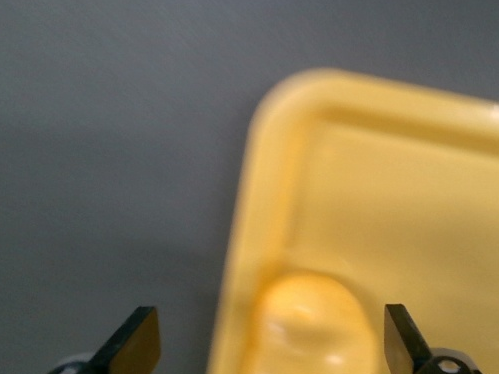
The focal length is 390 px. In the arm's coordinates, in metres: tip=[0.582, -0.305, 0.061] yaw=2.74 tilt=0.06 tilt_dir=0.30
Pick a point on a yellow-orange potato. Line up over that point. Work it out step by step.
Yellow-orange potato: pixel (304, 344)
Where the gripper would land: (281, 292)
Offset right in the image ≈ 0.012 m
Offset up in the image ≈ -0.024 m
Image right, in the arm's axes = (cos(yaw), sin(yaw)) = (cos(2.74), sin(2.74)) = (-0.920, 0.391)
Image up, in the arm's axes = (-sin(yaw), cos(yaw)) = (-0.391, -0.920)
Move = offset right * image right + offset up * image up = 0.012 * (-0.920, 0.391) + (-0.024) * (-0.391, -0.920) = (-0.002, 0.027) m
Goal = tip + move = (0.582, -0.305) + (-0.002, 0.027) = (0.580, -0.278) m
Distance to move = sqrt((-0.002)^2 + 0.027^2) = 0.027 m
Lined up to begin with (within 0.02 m)? 0.027 >= 0.02, so no
